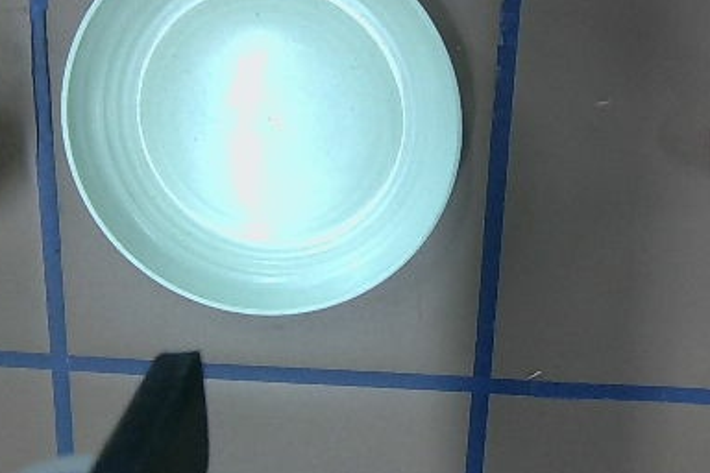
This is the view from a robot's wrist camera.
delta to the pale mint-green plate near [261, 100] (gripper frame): left by 9 cm / up by 1 cm / forward by 28 cm
